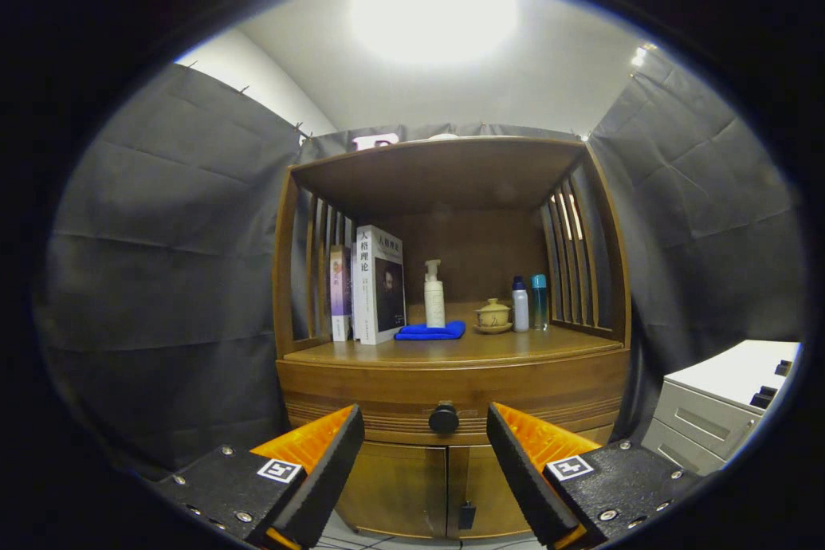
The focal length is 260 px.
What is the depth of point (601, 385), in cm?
29.5
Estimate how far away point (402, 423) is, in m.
0.340
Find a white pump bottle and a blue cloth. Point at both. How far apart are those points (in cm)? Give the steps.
White pump bottle: pixel (434, 288), depth ≈ 60.2 cm
Blue cloth: pixel (417, 331), depth ≈ 55.8 cm
Difference in the image plane ≈ 11.7 cm
Depth difference = 60.2 - 55.8 = 4.4 cm
Distance = sqrt(difference in the image plane^2 + depth difference^2) = sqrt(11.7^2 + 4.4^2) = 12.5 cm
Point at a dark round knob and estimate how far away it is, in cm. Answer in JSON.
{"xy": [445, 415], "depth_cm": 28.9}
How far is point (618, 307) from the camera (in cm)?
31.1
